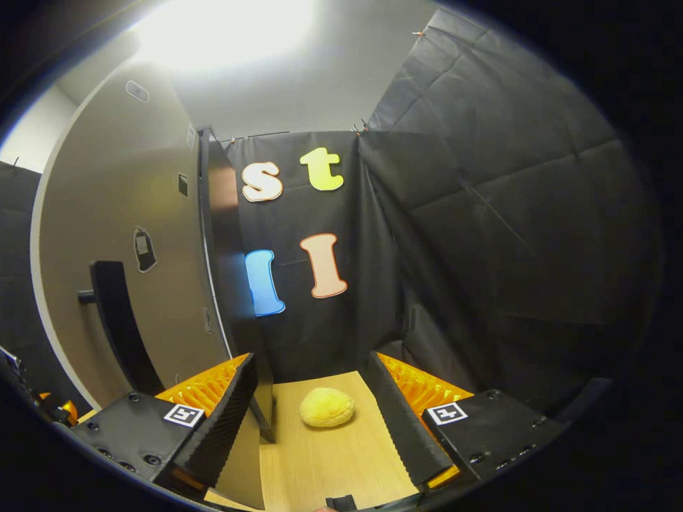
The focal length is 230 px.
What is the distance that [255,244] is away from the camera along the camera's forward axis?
91.1cm

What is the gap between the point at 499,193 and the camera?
1.384 feet

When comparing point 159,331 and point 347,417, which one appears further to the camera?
point 347,417

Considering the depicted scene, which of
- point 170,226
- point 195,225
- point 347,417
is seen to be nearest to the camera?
point 170,226

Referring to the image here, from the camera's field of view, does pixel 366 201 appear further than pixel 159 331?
Yes

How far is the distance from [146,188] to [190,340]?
0.223m

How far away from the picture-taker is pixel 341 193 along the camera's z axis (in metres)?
1.059

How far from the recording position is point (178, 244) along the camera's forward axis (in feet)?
0.831

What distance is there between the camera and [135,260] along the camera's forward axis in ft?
0.486

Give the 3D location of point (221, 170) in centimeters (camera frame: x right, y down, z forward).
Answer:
(-30.4, -25.9, 49.3)

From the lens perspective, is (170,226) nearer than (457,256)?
Yes

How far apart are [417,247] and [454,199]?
0.299 metres

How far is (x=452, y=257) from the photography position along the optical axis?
0.646 meters

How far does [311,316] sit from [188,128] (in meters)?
0.884

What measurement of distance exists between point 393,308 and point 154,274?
3.114 feet

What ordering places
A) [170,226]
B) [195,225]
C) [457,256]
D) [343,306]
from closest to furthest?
[170,226]
[195,225]
[457,256]
[343,306]

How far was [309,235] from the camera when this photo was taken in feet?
3.235

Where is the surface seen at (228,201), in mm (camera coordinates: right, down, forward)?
(-305, -173, 552)

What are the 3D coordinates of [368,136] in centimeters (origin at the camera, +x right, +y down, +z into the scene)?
(15.8, -68.2, 99.5)

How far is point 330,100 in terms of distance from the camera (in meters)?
1.183

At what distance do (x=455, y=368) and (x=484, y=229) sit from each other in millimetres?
586

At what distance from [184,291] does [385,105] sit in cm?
103.1

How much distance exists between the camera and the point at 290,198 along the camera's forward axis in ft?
3.243
